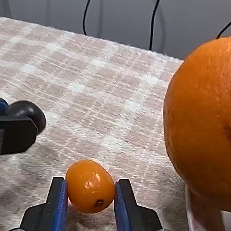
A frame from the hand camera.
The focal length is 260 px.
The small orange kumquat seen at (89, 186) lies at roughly 114 mm from the camera.
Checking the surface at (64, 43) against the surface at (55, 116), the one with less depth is the surface at (55, 116).
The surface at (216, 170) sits 83 mm from the camera.
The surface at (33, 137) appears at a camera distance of 124 mm.
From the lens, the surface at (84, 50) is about 242 mm away.
